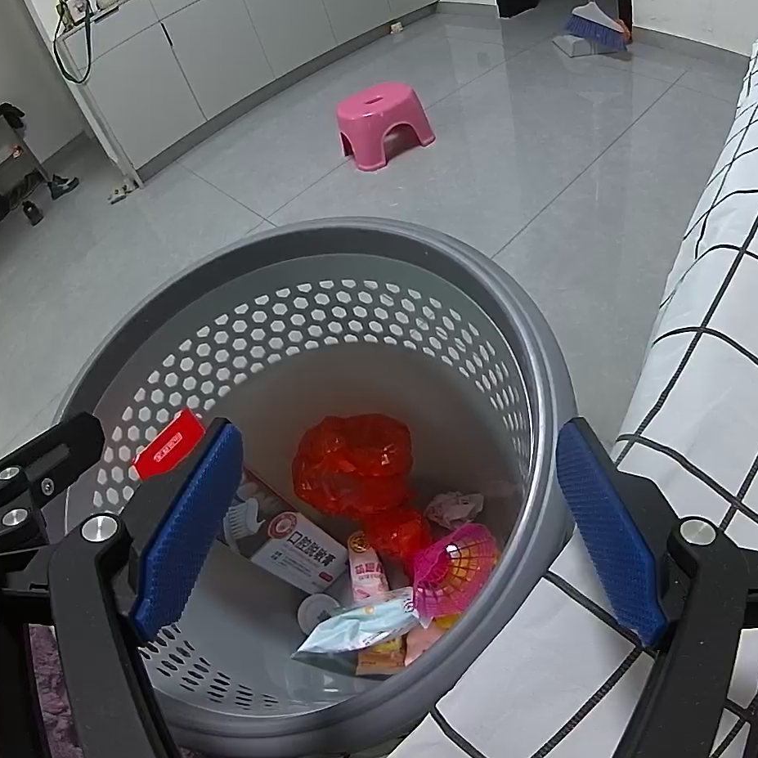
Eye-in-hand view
Width-wise, the red plastic bag at (x=353, y=464) comes in at 9 cm.
